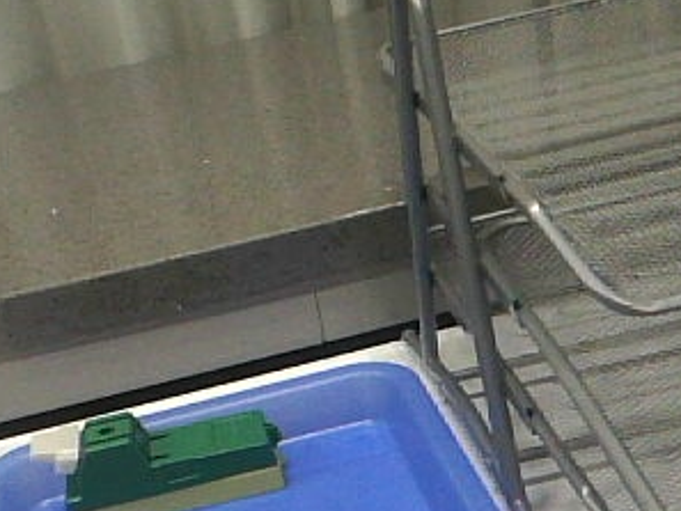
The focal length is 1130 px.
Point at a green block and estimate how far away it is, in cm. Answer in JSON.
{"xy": [136, 475], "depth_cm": 60.0}
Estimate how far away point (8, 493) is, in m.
0.627
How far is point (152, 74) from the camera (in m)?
1.146
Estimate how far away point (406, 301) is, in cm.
74.3
